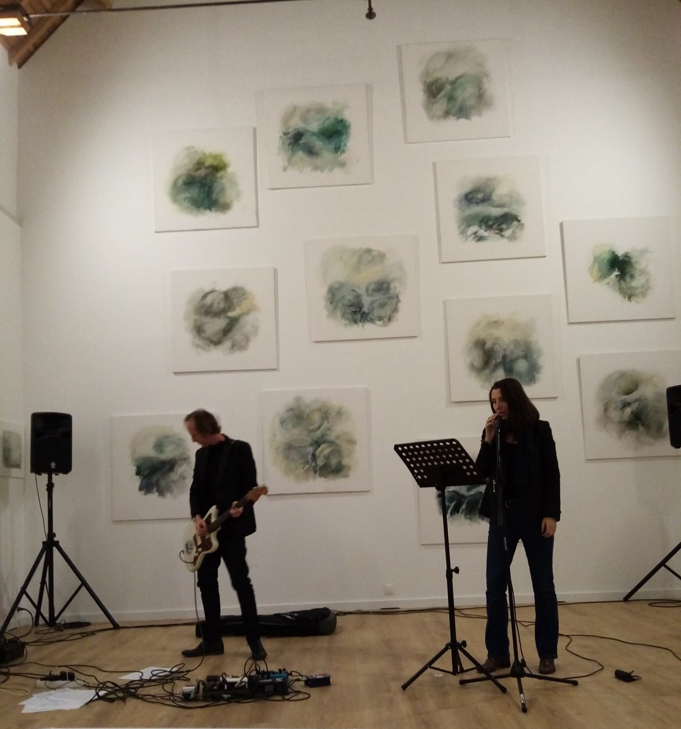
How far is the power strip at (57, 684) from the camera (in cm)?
416.4
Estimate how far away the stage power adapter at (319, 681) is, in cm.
398.4
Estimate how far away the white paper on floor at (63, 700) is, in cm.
388.1
